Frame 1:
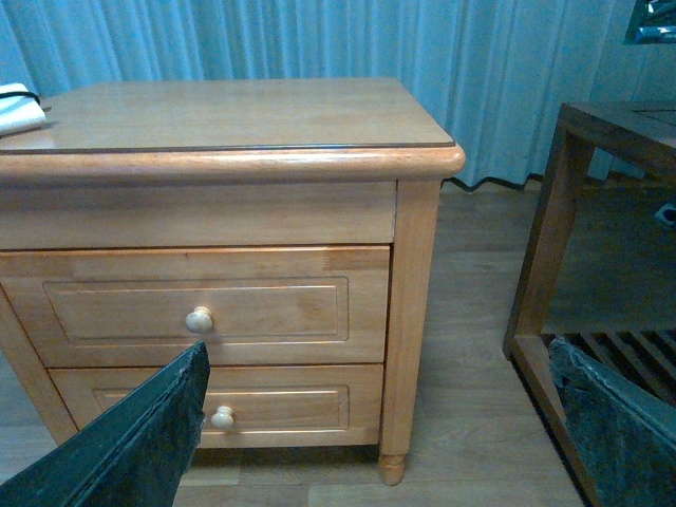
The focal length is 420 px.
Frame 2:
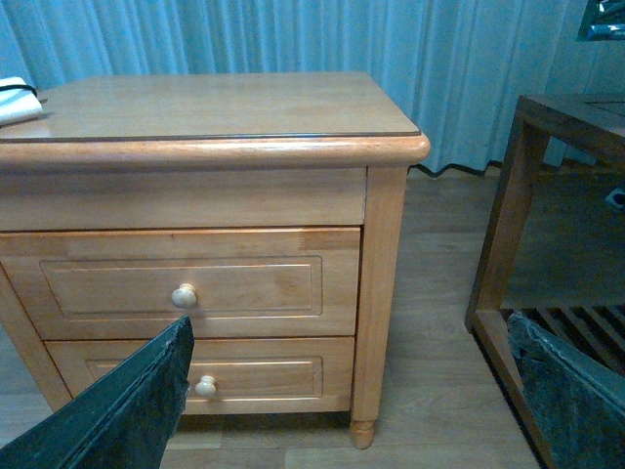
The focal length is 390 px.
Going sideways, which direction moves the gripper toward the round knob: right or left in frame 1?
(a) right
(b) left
b
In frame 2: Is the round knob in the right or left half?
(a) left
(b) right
a
